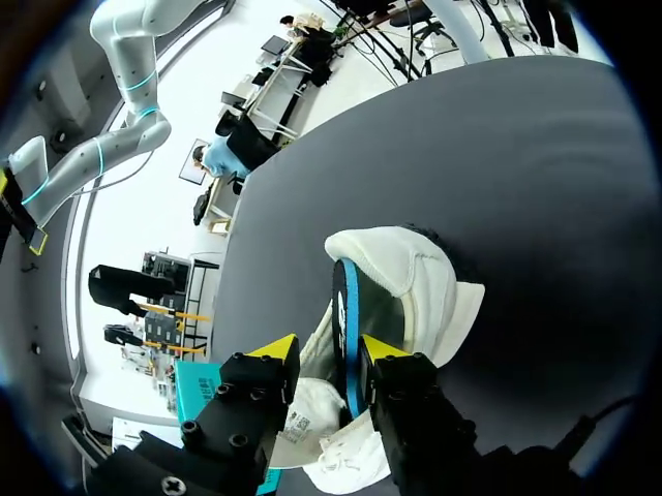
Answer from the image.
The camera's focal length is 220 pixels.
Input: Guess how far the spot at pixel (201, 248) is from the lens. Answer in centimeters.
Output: 261 cm.
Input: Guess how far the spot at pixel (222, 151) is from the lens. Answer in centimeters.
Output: 176 cm.
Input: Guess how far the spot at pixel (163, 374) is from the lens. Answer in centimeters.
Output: 219 cm.
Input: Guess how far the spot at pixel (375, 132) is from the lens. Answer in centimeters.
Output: 29 cm.
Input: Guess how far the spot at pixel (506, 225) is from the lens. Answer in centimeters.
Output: 14 cm.
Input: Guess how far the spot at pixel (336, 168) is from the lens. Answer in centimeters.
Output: 34 cm.
